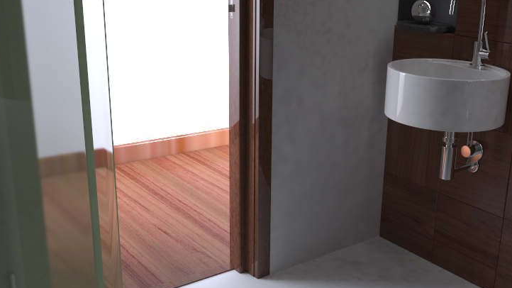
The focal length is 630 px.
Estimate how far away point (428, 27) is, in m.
2.456
